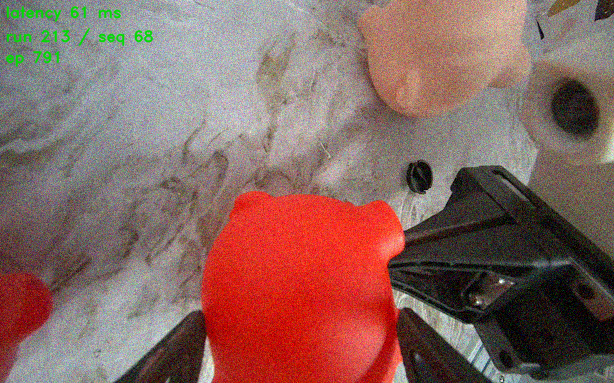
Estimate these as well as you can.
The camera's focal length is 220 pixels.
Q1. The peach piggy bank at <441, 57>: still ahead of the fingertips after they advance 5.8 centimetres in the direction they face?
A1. yes

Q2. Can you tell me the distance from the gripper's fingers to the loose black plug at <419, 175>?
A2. 20.6 centimetres

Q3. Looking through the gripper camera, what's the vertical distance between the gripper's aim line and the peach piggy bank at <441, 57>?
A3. up 10.3 centimetres

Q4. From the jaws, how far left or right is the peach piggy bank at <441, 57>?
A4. right 9.4 centimetres

